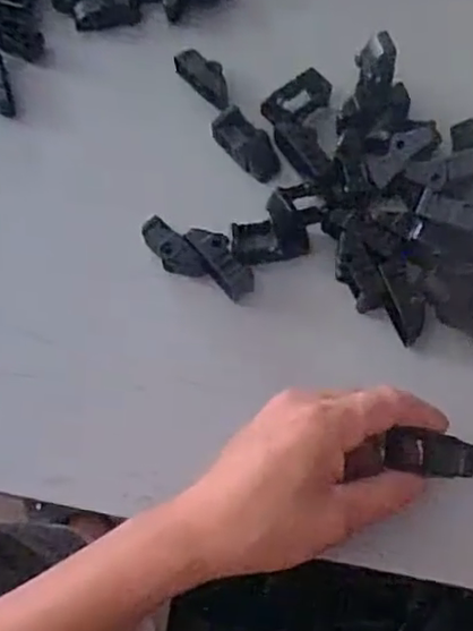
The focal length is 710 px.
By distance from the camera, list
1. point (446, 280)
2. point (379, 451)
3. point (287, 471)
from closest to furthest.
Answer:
1. point (287, 471)
2. point (379, 451)
3. point (446, 280)

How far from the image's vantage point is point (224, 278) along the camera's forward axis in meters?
0.432

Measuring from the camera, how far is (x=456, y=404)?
1.345 feet

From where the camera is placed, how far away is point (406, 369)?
1.385ft

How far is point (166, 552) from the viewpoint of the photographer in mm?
332

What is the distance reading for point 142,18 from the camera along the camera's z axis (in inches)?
20.71

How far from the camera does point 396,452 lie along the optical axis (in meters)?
0.374

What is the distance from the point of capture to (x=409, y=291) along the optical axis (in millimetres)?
422

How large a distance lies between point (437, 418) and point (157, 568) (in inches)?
6.47

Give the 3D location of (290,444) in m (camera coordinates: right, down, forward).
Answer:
(0.025, 0.061, 0.327)

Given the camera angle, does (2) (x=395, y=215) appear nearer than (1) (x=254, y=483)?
No

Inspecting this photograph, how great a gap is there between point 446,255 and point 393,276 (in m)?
0.033

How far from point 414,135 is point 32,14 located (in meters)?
0.274

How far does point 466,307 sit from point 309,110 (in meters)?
0.174

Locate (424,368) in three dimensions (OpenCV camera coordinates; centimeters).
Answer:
(11.4, 3.2, 41.9)

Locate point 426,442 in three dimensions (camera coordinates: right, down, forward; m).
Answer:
(0.104, 0.069, 0.377)

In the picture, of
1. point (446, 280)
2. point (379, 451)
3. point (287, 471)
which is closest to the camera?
point (287, 471)

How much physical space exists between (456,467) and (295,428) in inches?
4.16

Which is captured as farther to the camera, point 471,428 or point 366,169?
point 366,169

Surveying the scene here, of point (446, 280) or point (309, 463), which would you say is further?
point (446, 280)

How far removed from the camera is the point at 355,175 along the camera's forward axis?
44.9 cm

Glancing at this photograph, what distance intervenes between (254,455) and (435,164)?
0.219 meters

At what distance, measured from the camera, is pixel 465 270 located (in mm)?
412
